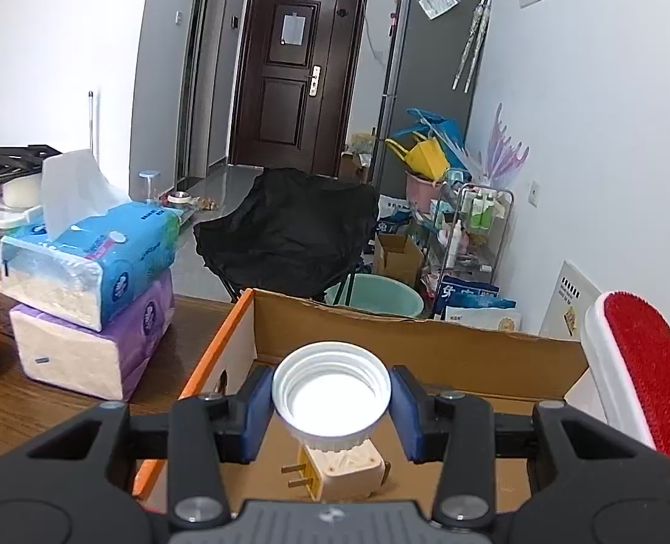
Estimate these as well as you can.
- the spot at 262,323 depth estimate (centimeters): 37.6
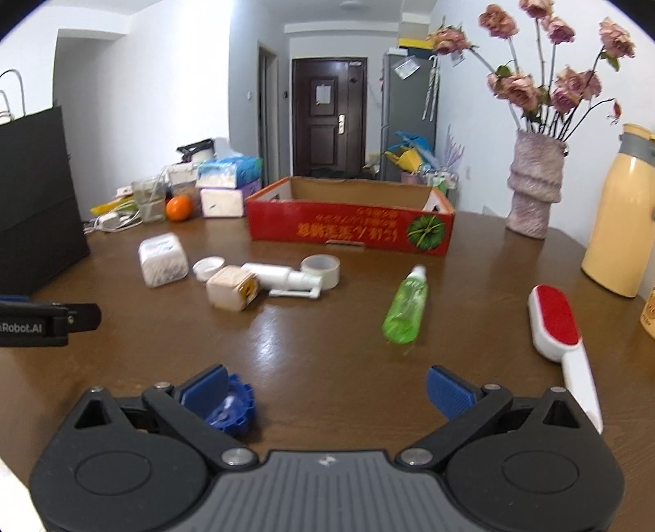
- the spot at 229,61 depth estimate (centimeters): 209.6
